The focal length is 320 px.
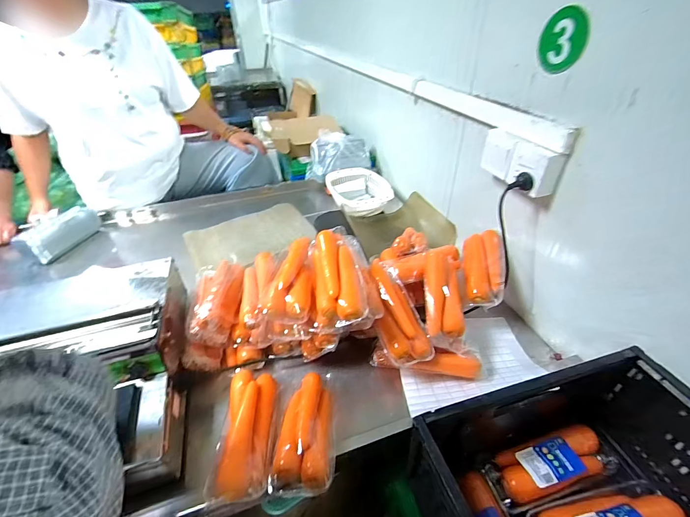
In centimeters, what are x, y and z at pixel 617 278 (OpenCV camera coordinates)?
(48.3, 3.5, 57.1)

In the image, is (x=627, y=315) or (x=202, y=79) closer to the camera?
(x=627, y=315)

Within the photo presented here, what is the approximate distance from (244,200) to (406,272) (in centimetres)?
82.5

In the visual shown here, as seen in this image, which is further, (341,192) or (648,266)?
(341,192)

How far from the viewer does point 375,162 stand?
4.631ft

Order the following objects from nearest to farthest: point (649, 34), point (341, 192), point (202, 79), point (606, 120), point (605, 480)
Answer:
point (649, 34), point (606, 120), point (605, 480), point (341, 192), point (202, 79)

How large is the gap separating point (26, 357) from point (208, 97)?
2.184 metres

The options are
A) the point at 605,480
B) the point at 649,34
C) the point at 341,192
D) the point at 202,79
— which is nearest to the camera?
the point at 649,34

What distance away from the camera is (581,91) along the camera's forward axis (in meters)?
0.529

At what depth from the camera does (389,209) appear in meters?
1.316

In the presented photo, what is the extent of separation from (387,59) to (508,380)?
154.5 centimetres

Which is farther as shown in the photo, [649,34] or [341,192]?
[341,192]

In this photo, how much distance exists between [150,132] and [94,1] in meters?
0.367

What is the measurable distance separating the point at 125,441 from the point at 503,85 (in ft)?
3.165

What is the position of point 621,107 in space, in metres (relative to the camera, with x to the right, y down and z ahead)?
(0.397, -0.217, 0.461)

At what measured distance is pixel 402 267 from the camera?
2.526 feet

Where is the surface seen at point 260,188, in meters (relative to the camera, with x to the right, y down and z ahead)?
(-0.346, -0.286, 1.320)

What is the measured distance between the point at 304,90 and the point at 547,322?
213.4cm

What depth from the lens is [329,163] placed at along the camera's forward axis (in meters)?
1.287

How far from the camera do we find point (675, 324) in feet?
1.626

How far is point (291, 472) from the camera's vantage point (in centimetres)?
48.1

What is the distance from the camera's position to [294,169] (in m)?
1.374

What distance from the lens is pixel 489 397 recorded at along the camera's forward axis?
489mm
